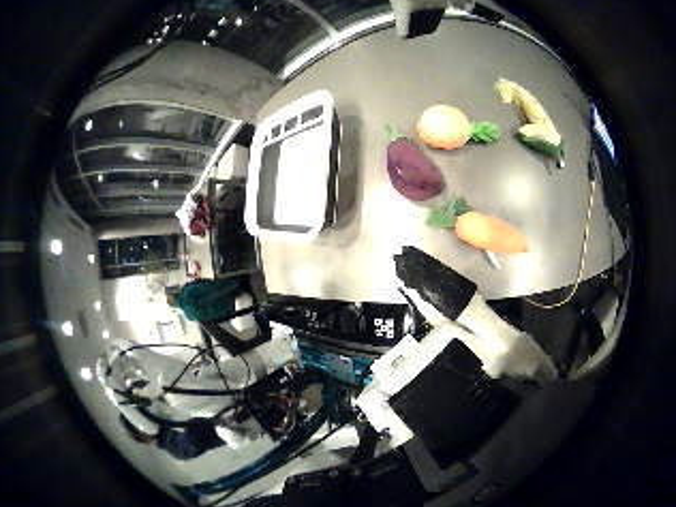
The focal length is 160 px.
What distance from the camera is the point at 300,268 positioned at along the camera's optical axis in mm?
532

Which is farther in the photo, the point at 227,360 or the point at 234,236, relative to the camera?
the point at 234,236

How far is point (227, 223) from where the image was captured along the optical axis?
228.1 cm

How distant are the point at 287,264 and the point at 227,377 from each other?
16.01 inches

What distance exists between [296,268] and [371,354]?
354 mm

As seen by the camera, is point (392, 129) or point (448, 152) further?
point (392, 129)

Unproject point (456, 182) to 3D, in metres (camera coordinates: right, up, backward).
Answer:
(0.245, 0.143, -0.265)

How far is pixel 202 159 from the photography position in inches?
100.63

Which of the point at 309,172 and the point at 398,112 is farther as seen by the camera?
the point at 309,172

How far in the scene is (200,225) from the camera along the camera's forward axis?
1171mm

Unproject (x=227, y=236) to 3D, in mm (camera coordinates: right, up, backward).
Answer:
(-1809, 273, -2304)

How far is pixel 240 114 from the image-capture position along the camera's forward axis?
1038 millimetres

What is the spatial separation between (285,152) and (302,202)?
208mm

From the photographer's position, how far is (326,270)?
471mm

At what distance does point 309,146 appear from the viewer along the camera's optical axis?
42.5 centimetres

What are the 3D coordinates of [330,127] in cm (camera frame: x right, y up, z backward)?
(-1.5, 26.2, -27.7)

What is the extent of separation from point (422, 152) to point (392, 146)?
6.0 centimetres

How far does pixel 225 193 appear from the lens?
2162 mm

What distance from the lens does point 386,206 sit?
0.356m

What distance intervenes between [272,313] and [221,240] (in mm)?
2059

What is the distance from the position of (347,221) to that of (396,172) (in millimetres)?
187

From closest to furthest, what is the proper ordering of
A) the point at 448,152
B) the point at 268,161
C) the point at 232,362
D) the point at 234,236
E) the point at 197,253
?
the point at 448,152, the point at 232,362, the point at 268,161, the point at 197,253, the point at 234,236

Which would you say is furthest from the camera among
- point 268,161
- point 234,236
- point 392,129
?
point 234,236
